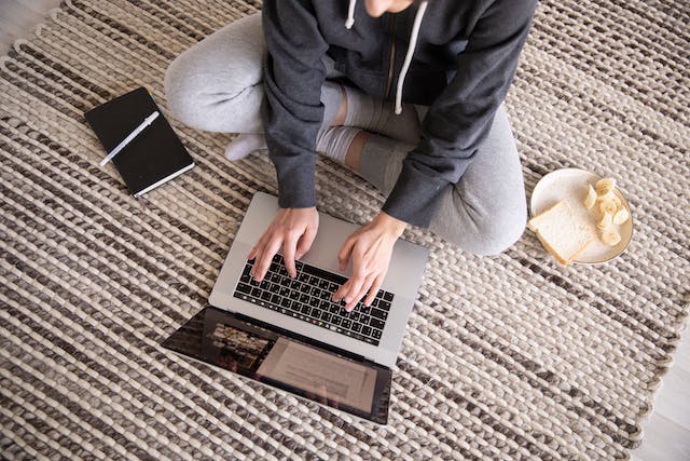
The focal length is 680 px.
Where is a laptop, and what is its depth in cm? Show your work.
Position in the image: (306, 320)
Edge pixels: (203, 309), (401, 337)
Size in the image = √((401 − 203)² + (337 − 309)²) = 200 px
Physical size ≈ 33.1 cm
Depth = focal length × physical size ÷ size in the image = 680 × 33.1 ÷ 200 = 112.5 cm
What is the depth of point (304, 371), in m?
1.06
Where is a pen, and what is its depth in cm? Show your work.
Position in the image: (129, 137)
Edge pixels: (100, 165), (157, 111)
Size in the image = √((157 − 100)² + (165 − 111)²) = 79 px
Physical size ≈ 14.4 cm
Depth = focal length × physical size ÷ size in the image = 680 × 14.4 ÷ 79 = 123.9 cm
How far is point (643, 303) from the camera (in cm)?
124.8
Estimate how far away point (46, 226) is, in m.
1.23
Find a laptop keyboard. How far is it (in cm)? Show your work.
Position in the image: (315, 299)
Edge pixels: (240, 276), (385, 323)
Size in the image = √((385 − 240)² + (323 − 276)²) = 152 px
Physical size ≈ 25.3 cm
Depth = focal length × physical size ÷ size in the image = 680 × 25.3 ÷ 152 = 113.2 cm
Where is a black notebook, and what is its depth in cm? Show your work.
Position in the image: (145, 147)
Edge pixels: (108, 102), (169, 179)
Size in the image = √((169 − 108)² + (179 − 102)²) = 98 px
Physical size ≈ 18.2 cm
Depth = focal length × physical size ÷ size in the image = 680 × 18.2 ÷ 98 = 126.3 cm
